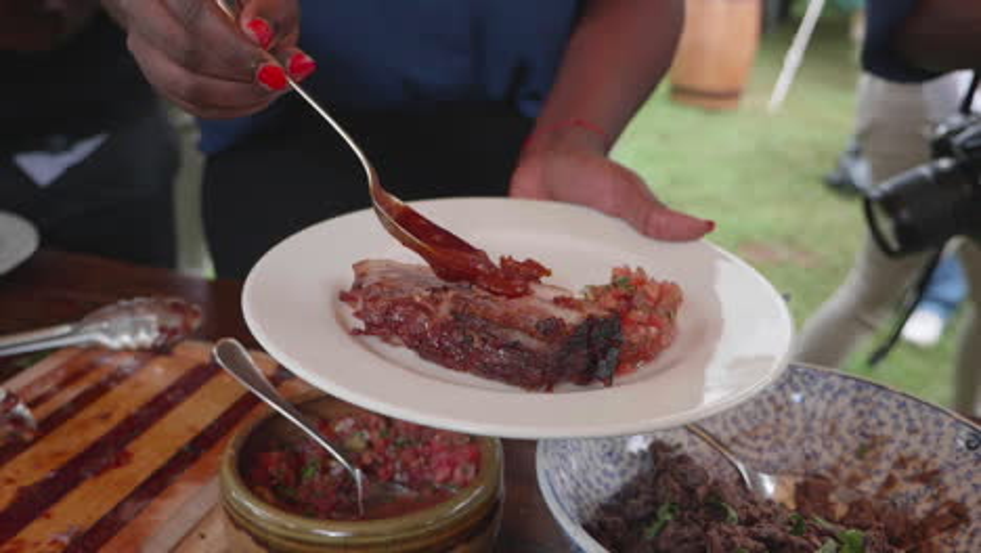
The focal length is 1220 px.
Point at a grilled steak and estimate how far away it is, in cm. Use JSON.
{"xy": [487, 325], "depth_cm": 57.9}
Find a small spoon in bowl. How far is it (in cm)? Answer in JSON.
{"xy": [298, 419], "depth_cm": 55.8}
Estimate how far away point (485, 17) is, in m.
0.848
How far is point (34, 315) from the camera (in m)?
0.783
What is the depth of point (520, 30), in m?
0.855
